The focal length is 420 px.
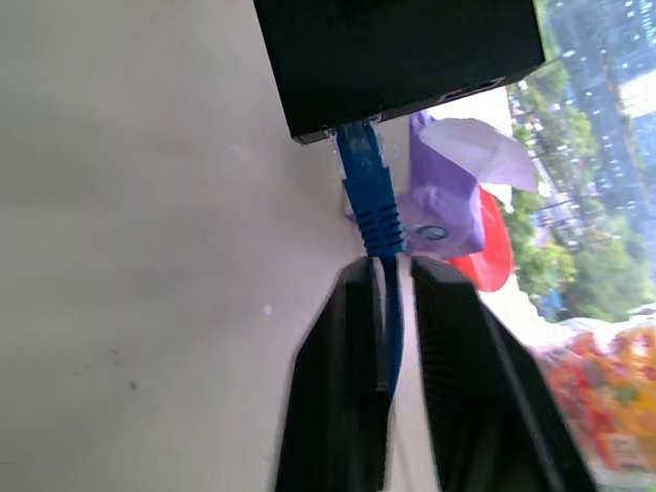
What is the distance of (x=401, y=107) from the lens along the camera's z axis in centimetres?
8.7

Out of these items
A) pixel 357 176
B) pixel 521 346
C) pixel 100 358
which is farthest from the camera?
pixel 100 358

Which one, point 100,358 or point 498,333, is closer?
point 498,333

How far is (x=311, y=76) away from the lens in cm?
8.5

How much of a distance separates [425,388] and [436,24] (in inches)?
2.81

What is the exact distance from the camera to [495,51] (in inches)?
3.19

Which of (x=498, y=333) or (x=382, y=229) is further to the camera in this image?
(x=382, y=229)

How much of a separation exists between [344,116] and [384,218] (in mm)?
26

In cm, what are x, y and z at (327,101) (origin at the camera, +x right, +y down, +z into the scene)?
(0.0, -3.0, 8.6)

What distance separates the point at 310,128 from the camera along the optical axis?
3.45 inches

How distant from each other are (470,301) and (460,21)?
5.4 centimetres

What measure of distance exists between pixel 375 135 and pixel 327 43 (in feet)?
0.072

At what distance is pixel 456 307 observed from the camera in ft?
0.244

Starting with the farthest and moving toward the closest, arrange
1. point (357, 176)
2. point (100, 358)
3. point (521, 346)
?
point (100, 358) → point (357, 176) → point (521, 346)

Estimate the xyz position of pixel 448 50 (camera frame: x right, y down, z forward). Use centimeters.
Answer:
(2.4, -3.9, 8.2)

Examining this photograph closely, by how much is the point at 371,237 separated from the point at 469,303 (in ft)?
0.106

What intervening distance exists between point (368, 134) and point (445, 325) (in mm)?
46

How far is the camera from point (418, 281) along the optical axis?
0.290 feet

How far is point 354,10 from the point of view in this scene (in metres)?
0.082

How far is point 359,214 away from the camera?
101 mm

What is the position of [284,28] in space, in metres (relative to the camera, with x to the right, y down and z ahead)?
(-0.009, -0.044, 0.084)

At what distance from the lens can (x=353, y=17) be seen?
0.083 metres
